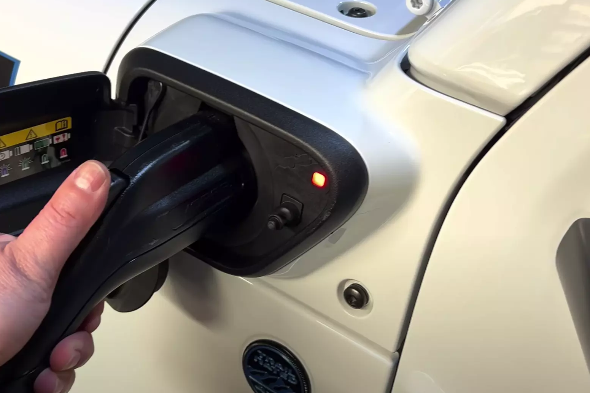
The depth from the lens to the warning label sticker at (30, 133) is 749 mm.
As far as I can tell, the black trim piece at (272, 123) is 661 mm from the camera.
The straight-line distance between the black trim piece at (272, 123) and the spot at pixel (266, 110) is 14 mm.
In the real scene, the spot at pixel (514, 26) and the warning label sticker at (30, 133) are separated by 391 mm, point to point.
